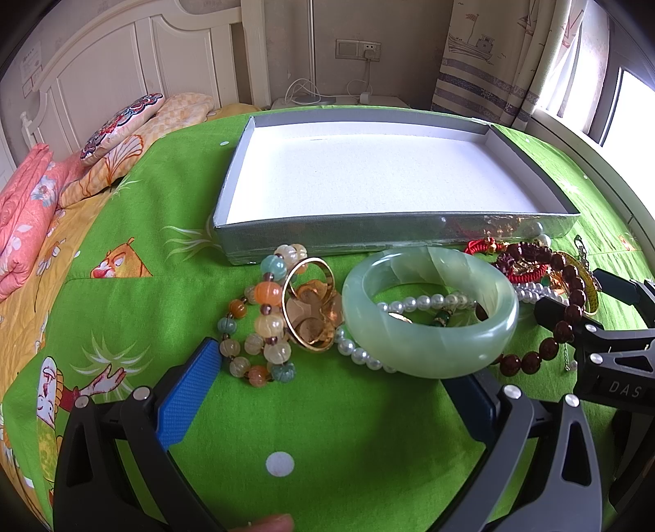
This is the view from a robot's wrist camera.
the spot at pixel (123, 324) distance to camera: 4.6 in.
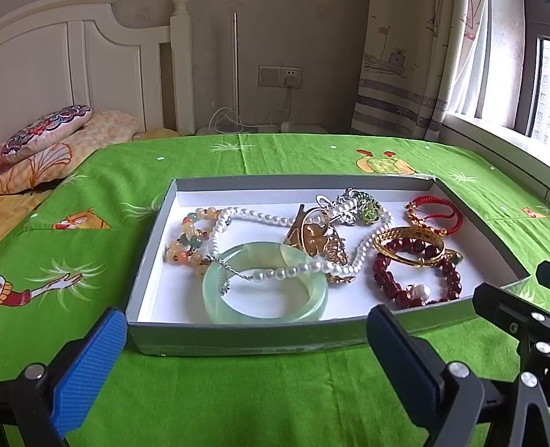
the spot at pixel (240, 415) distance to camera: 4.9 in.
